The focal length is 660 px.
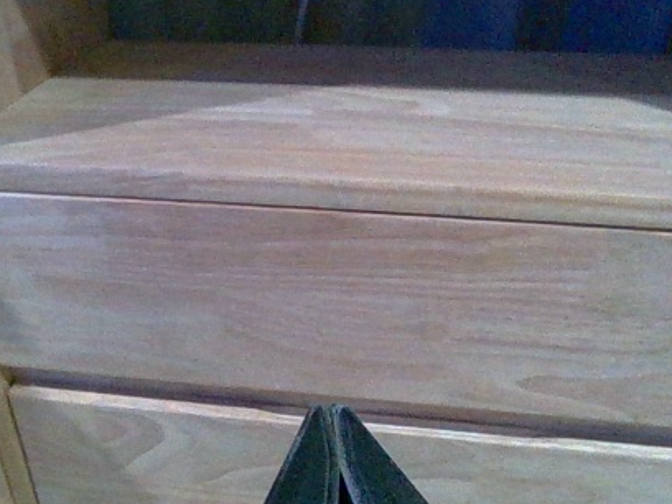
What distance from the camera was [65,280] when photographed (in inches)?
14.91

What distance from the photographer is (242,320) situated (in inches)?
15.16

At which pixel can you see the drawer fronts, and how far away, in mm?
(371, 290), 369 mm

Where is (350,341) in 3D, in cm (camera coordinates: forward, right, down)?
(38.8, 0.8, 5.3)

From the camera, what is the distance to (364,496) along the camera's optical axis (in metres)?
0.077

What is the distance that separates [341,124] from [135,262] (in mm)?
154

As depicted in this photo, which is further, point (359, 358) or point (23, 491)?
point (23, 491)

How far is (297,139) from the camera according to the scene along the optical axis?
39.2 centimetres

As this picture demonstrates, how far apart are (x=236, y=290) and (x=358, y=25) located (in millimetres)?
391

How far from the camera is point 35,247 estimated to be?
1.209ft

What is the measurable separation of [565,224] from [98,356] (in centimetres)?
28.8

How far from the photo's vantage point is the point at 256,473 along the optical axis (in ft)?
1.495

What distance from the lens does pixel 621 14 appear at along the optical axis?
65.2cm

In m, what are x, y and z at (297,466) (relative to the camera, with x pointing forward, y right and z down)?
(0.081, -0.005, 0.027)

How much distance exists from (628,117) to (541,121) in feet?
0.198

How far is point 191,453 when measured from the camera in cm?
45.0

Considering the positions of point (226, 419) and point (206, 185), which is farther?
point (226, 419)
